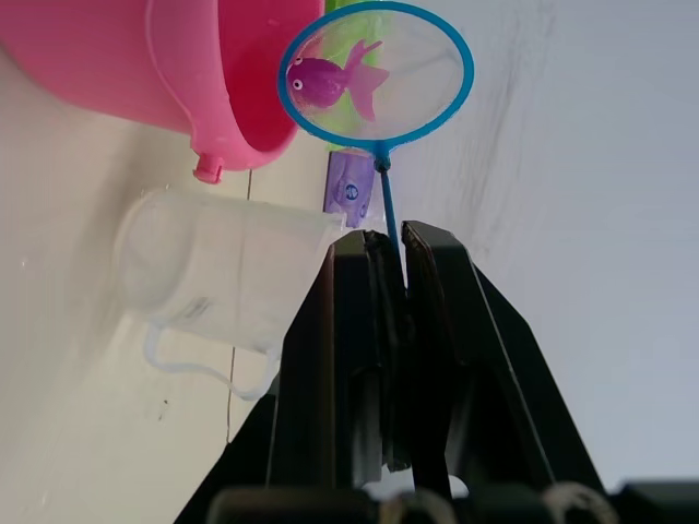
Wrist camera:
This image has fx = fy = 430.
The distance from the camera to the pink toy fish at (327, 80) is 168 mm.
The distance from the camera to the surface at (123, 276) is 196 mm.
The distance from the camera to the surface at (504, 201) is 647 mm.
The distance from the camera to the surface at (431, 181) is 662 mm.
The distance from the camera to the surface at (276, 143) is 182 mm.
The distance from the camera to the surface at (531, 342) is 64 mm.
